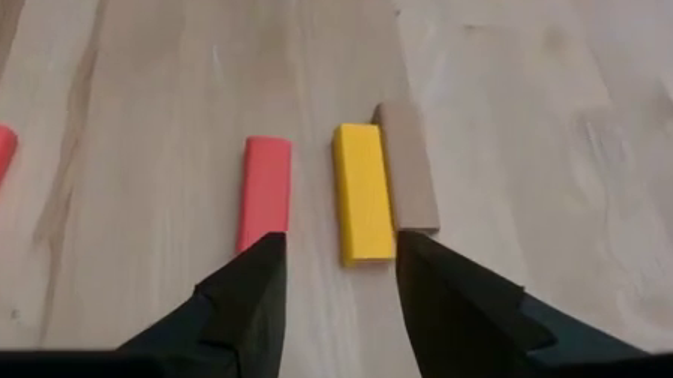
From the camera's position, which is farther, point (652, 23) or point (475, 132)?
point (652, 23)

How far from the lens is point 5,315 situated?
0.202 metres

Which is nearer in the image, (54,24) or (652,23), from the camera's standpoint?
(54,24)

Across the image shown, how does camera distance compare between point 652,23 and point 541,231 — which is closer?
point 541,231

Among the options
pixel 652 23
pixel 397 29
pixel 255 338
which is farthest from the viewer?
pixel 652 23

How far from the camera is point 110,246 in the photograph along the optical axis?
8.81 inches

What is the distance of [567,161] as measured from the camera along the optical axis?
0.990 feet

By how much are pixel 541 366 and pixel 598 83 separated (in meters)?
0.330

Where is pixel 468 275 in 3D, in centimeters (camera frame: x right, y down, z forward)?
(2.2, 1.4, 8.4)

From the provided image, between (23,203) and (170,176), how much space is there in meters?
0.070

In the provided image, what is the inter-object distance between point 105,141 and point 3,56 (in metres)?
0.082

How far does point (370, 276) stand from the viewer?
0.246m

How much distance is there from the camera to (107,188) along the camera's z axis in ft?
0.770

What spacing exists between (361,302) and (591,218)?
14.6 centimetres

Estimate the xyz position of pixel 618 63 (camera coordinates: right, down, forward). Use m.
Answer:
(0.195, -0.087, 0.348)

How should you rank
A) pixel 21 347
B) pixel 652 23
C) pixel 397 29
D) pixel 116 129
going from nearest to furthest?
pixel 21 347, pixel 116 129, pixel 397 29, pixel 652 23

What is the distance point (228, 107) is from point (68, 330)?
0.138 metres

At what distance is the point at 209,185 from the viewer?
0.247 meters

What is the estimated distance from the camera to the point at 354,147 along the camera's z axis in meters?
0.258

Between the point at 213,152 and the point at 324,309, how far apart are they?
10.0 cm

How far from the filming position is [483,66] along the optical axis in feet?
1.054

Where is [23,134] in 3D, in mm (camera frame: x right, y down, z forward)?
(-162, -28, 236)

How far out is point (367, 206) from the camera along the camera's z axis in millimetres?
245
